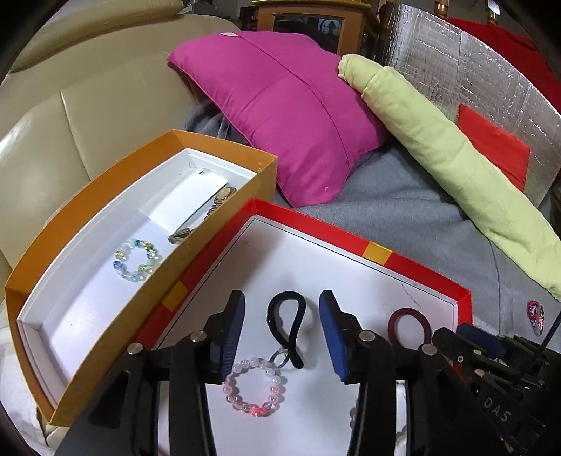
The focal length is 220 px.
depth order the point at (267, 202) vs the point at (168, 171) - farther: the point at (168, 171)
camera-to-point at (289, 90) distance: 9.7 inches
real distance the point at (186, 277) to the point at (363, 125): 13.3 inches
